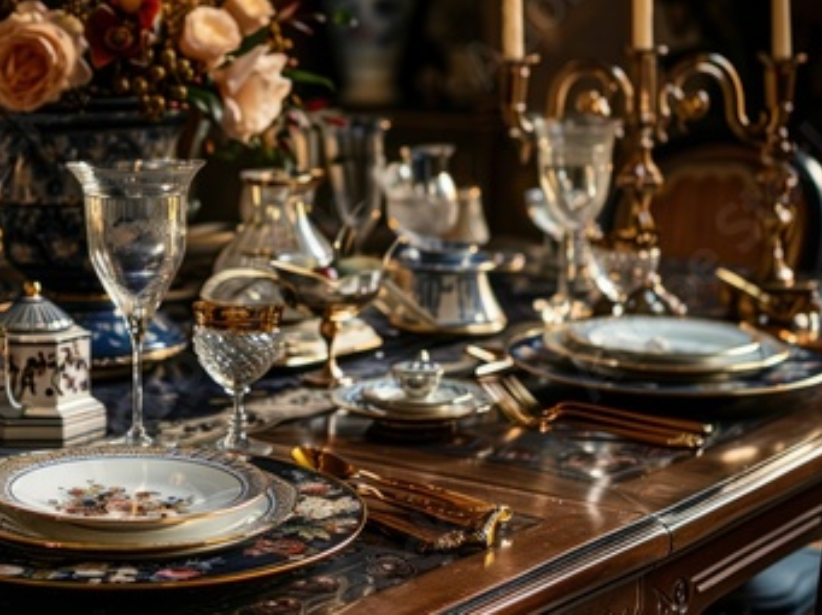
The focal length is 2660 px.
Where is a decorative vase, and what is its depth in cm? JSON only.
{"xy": [61, 211], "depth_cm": 221.9}
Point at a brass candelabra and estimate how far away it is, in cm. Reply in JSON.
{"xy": [652, 129], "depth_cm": 241.1}
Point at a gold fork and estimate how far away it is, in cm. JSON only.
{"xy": [574, 406], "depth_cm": 209.9}
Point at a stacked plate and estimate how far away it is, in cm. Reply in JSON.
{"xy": [124, 502], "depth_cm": 174.6}
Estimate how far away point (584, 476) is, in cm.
192.4
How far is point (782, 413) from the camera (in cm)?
211.9
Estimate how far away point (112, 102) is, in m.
2.188
